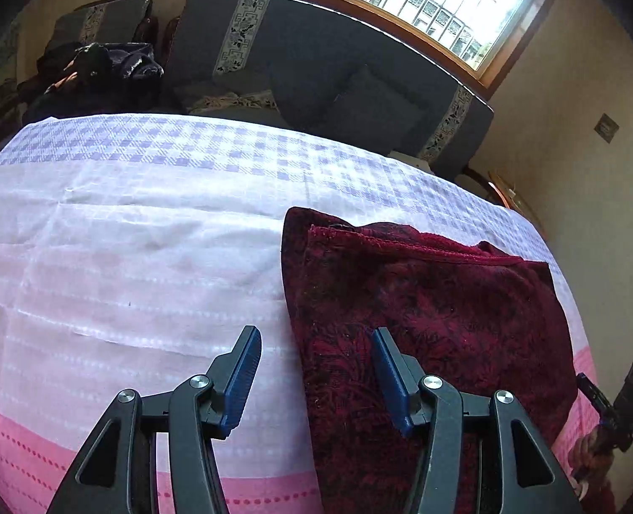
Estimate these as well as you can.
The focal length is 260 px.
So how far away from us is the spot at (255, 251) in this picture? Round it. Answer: 18 cm.
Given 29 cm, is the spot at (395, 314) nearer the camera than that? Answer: Yes.
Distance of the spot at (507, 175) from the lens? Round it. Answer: 142 cm.
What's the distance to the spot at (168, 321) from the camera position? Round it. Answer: 13 cm.
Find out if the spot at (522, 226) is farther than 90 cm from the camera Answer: No.
